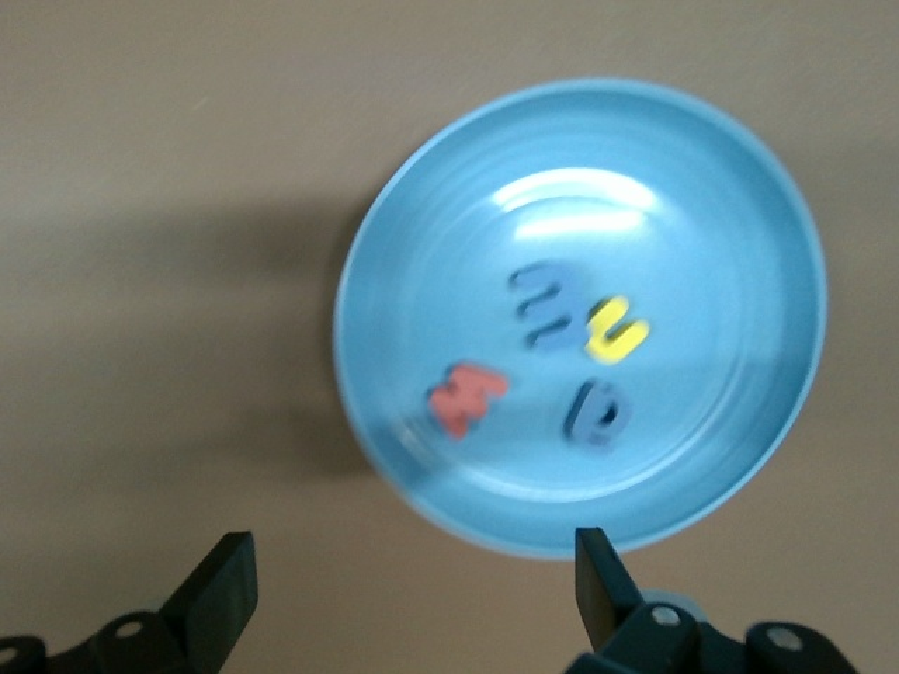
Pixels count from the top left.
**Measure the sideways offset of the blue plate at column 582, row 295 from the jaws. In centimetres, please. Positive means right.**
6.8

**if the hand moves 5 cm straight ahead, does it still fall short of the blue plate
Return a boolean.**
true

**My camera shows the blue plate; should I move up or down in this frame to point straight at it?**
up

